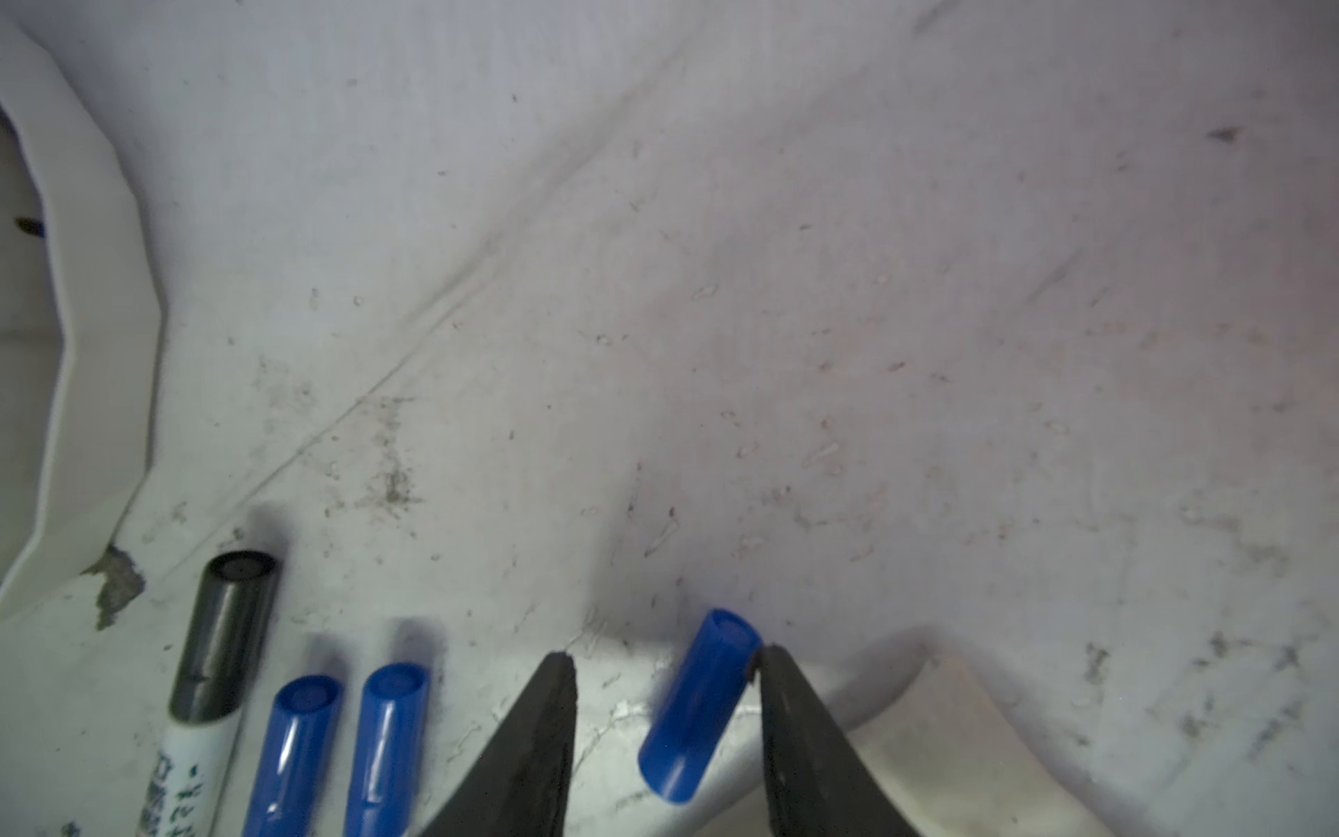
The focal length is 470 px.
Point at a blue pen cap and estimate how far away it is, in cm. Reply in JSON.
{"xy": [383, 782], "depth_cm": 10.4}
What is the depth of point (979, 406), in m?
0.09
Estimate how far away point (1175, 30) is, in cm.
8.6
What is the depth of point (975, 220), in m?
0.09
